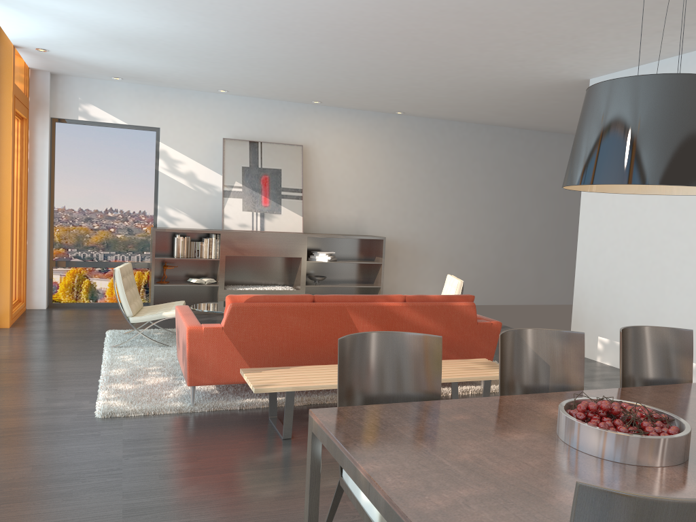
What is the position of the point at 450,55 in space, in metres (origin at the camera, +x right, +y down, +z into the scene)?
(1.05, -2.05, 6.16)

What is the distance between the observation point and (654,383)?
312 cm

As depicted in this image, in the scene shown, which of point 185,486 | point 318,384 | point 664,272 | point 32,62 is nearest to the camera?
point 185,486

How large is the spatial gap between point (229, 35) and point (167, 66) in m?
1.81

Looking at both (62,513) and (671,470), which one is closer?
(671,470)

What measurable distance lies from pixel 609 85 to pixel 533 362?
1410mm

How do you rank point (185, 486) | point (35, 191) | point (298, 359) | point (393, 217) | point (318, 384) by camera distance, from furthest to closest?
1. point (393, 217)
2. point (35, 191)
3. point (298, 359)
4. point (318, 384)
5. point (185, 486)

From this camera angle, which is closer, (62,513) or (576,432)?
(576,432)

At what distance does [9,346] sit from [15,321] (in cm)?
135

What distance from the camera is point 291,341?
4.48 m

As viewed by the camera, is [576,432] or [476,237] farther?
[476,237]

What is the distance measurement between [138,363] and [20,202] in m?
3.68

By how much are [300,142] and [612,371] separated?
550cm

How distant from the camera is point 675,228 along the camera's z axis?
5739 mm

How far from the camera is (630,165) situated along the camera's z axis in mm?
1865

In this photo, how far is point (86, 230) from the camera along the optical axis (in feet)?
27.6

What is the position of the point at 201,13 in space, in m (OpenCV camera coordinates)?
(-1.27, -2.10, 5.24)

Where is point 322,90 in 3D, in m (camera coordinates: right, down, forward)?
(-0.35, -2.26, 8.24)

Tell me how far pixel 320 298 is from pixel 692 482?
9.98 feet

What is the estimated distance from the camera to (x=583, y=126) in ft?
6.73

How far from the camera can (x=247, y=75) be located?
752 cm

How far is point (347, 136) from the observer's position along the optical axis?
957cm

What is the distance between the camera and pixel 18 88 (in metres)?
7.05
